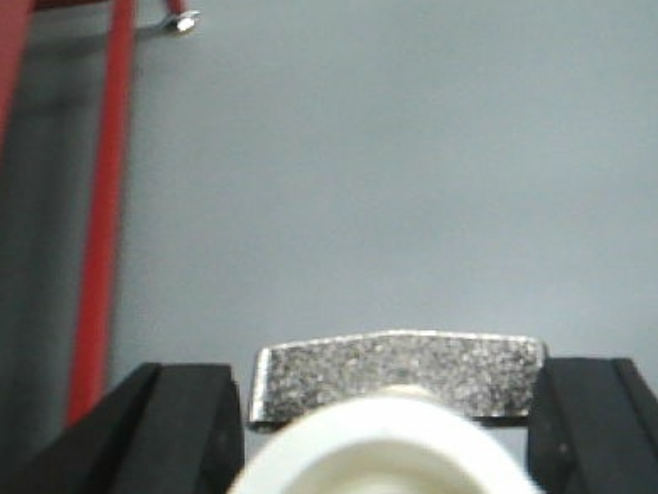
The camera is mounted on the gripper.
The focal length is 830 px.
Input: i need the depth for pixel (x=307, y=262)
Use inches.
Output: around 56.9 inches
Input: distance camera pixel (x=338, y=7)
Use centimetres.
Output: around 183.1 centimetres
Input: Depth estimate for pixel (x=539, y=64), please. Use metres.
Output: around 1.666 metres
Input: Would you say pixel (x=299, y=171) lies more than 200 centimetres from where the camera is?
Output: no
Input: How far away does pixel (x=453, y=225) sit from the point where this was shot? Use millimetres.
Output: around 1458 millimetres
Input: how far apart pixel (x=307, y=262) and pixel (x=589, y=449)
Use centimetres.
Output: around 133.4 centimetres
